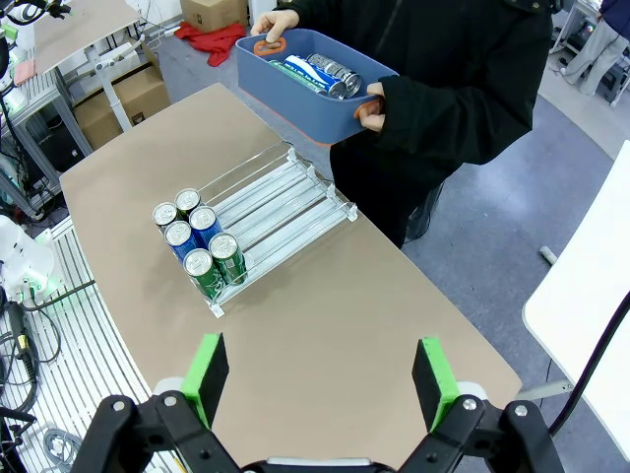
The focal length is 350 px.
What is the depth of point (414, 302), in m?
0.706
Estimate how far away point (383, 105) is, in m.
0.561
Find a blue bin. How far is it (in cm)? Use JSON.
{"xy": [327, 120], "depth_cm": 54.2}
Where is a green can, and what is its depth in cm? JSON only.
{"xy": [228, 256], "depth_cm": 59.6}
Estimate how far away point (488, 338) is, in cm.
155.3
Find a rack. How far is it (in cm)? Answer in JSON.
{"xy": [274, 202], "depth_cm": 81.0}
